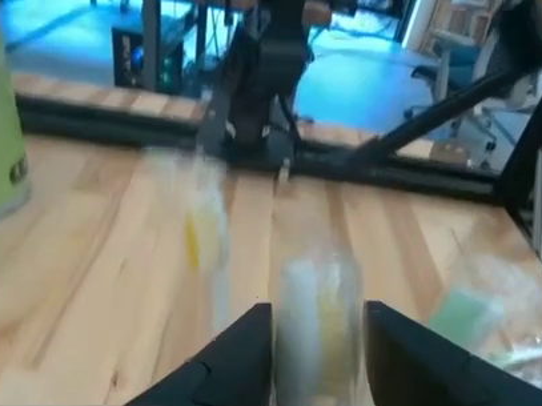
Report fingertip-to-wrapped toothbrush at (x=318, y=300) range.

Around 1.3 cm

